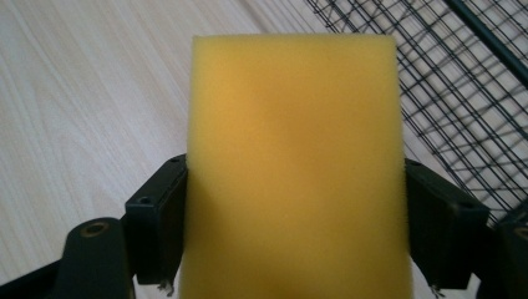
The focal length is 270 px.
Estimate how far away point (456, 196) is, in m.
0.068
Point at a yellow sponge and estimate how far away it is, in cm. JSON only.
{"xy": [293, 162], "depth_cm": 7.9}
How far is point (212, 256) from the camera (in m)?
0.079
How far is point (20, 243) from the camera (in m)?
0.160
